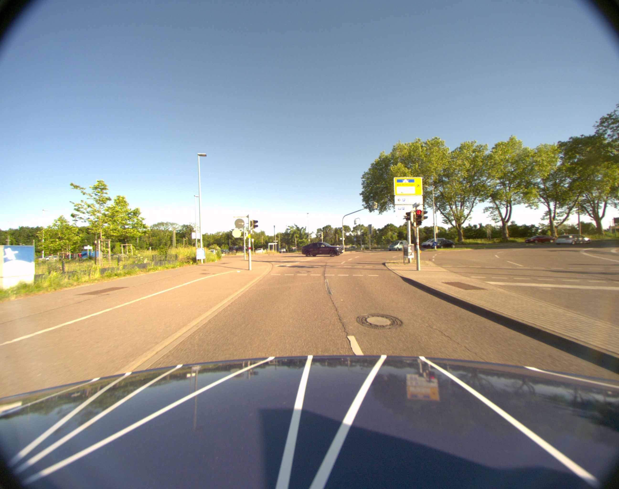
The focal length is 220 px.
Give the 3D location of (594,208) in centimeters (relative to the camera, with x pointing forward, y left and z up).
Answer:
(5080, -6646, 901)

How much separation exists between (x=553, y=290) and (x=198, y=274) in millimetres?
14427

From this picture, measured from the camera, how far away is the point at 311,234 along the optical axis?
2028 inches

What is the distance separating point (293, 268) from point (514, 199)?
54.0 meters

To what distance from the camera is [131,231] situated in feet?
65.6

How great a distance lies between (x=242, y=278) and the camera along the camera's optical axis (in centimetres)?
1058

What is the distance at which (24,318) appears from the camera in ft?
16.1

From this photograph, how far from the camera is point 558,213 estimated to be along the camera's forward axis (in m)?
50.3

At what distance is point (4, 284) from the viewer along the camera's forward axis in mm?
6669

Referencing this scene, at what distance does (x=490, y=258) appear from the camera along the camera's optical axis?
16.6 m

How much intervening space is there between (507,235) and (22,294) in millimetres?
68184

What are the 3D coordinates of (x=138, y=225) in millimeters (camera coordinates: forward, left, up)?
(20920, 16610, 2107)

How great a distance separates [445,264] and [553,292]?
7862mm

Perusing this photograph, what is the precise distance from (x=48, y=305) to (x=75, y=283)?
3284 mm

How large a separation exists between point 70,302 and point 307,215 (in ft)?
141

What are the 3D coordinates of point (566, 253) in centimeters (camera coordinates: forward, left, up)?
(1920, -2255, -56)

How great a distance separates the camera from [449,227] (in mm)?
51379

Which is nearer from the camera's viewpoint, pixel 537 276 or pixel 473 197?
pixel 537 276

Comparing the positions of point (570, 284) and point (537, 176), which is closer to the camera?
point (570, 284)

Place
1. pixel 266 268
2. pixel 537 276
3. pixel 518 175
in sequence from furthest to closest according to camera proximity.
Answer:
pixel 518 175, pixel 266 268, pixel 537 276

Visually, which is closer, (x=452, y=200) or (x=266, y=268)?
(x=266, y=268)

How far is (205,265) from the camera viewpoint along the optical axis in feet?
53.6

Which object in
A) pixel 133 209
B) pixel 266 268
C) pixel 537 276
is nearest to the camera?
pixel 537 276
